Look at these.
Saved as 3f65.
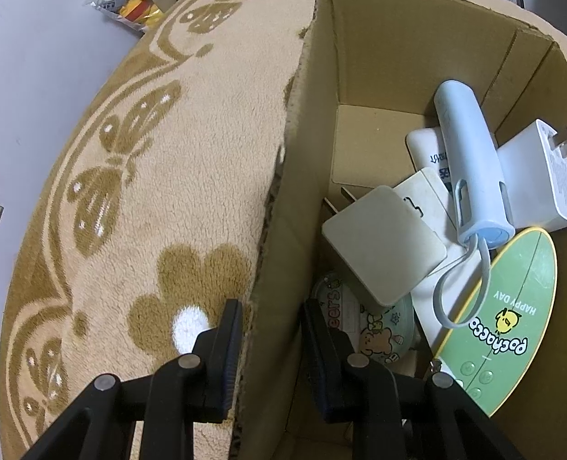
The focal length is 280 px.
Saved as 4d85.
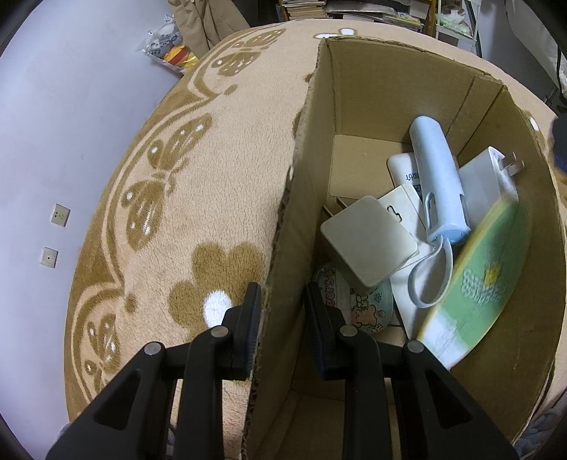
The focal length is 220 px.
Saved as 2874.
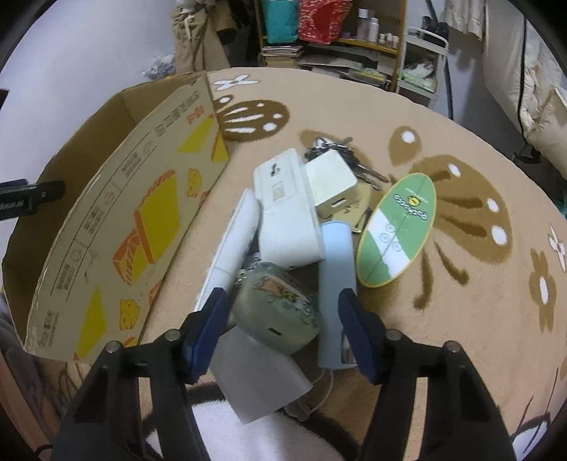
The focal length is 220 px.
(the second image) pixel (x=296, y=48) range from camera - 266 millimetres
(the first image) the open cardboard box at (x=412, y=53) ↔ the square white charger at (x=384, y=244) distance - 119 millimetres
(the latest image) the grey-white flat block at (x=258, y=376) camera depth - 112 millimetres
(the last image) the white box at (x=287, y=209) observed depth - 172 millimetres
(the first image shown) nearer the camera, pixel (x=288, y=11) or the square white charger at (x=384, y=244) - the square white charger at (x=384, y=244)
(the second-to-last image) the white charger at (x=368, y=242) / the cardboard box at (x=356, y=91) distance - 117 millimetres
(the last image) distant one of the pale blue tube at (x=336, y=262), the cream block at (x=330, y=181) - the cream block
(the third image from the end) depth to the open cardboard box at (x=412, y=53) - 133 millimetres
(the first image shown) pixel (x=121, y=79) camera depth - 297 millimetres
